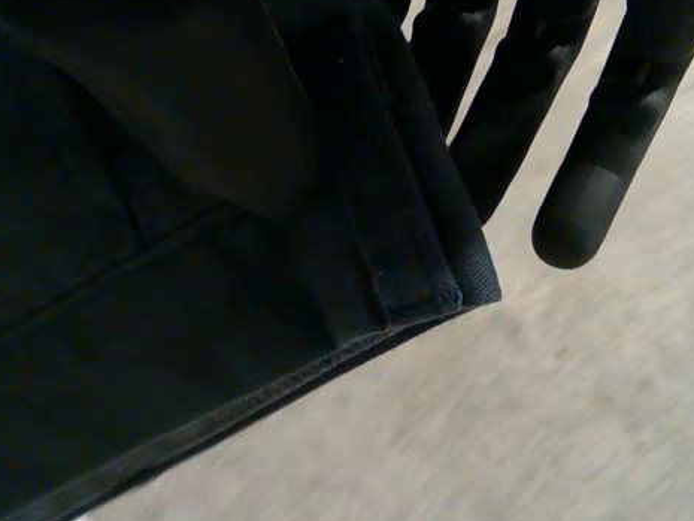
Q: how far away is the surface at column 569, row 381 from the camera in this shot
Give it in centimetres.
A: 71.3cm
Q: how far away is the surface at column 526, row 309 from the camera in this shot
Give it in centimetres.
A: 73.1cm
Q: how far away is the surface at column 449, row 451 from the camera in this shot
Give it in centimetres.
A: 71.8cm
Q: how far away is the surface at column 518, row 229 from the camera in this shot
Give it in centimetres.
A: 74.5cm
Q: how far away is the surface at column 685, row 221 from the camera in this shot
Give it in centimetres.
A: 72.3cm
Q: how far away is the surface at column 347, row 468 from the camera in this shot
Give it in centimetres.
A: 72.9cm
